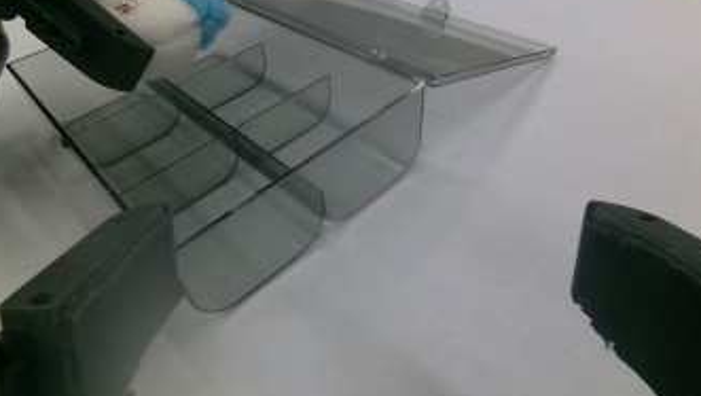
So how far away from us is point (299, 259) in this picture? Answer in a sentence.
The distance from the camera to point (299, 259) comes out to 18.5 cm.

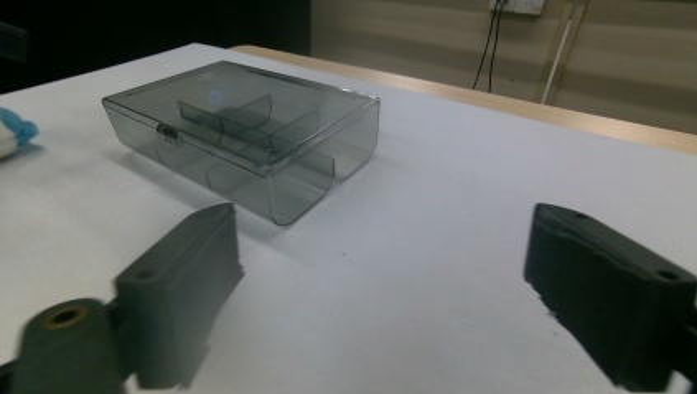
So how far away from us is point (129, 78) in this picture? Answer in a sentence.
The distance from the camera to point (129, 78) comes out to 45.3 cm.

